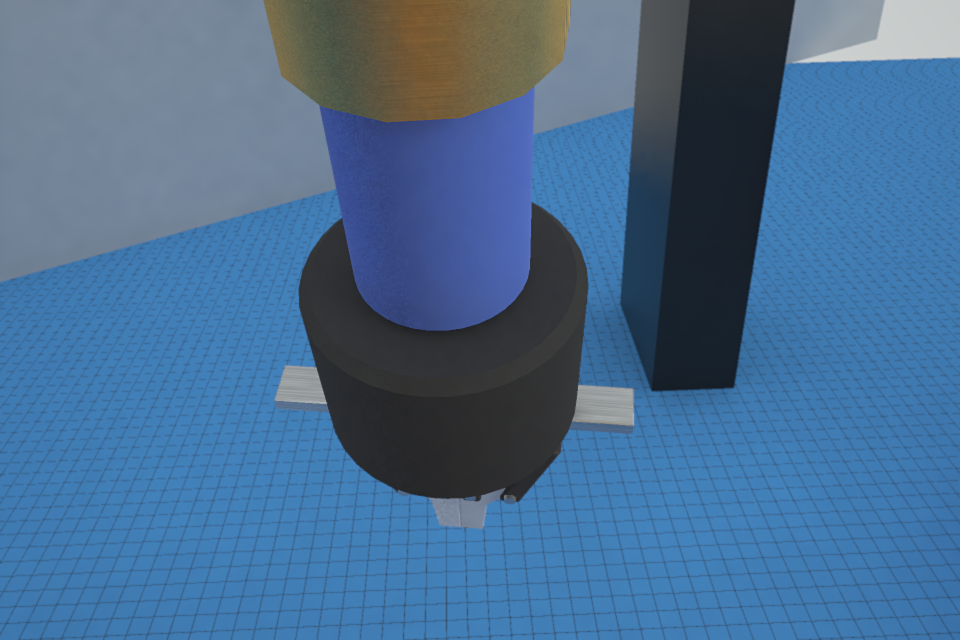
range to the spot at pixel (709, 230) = 167.4 cm
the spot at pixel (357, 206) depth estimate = 20.2 cm
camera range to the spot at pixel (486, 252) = 20.9 cm
